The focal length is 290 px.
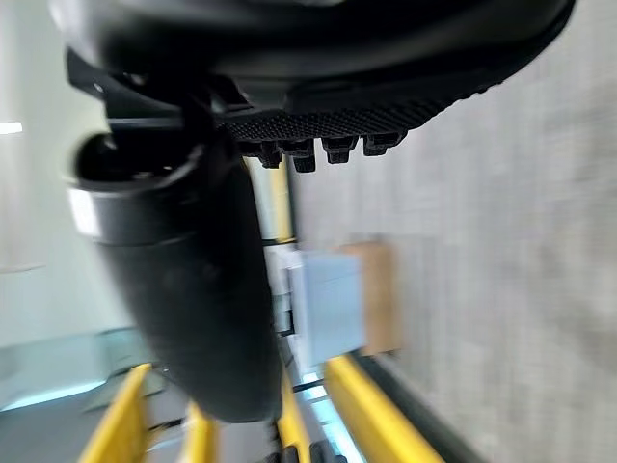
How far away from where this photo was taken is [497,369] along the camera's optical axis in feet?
2.55

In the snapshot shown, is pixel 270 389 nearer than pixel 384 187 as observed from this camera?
Yes

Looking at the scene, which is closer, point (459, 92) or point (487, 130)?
point (459, 92)

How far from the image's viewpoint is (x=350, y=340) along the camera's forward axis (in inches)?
52.45

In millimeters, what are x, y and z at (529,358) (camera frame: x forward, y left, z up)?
(694, -530, -281)

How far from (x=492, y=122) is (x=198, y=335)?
861mm

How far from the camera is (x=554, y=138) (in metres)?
0.59

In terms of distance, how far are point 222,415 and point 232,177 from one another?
0.289 ft

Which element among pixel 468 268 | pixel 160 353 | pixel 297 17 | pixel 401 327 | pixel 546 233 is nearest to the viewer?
pixel 297 17

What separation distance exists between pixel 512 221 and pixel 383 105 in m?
0.79

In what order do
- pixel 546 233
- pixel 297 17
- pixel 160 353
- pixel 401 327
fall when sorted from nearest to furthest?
1. pixel 297 17
2. pixel 160 353
3. pixel 546 233
4. pixel 401 327

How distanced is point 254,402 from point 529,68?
0.83 metres

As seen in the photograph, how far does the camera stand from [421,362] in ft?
3.51

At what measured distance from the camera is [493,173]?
0.73 meters

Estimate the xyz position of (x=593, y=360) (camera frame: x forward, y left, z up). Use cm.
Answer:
(56.7, -56.4, -23.6)

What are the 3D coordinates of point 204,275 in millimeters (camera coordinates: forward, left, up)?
(64, 23, -8)

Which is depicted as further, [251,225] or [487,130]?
[487,130]

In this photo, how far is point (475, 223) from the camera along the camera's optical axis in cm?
79.4

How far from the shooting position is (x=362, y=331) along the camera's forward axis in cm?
135.7

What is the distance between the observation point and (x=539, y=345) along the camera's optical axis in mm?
669

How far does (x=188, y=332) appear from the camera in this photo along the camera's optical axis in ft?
0.24

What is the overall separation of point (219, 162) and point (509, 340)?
2.961 feet

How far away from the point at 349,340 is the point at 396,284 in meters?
0.37
